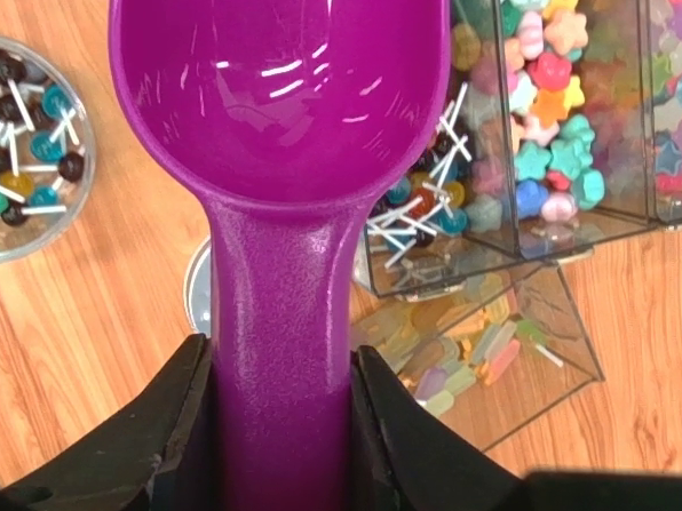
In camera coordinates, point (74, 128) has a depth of 0.34 metres.
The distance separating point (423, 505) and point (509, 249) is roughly 0.33 metres.
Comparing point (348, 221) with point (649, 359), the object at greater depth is point (649, 359).
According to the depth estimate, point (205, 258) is 0.38 metres from the camera.
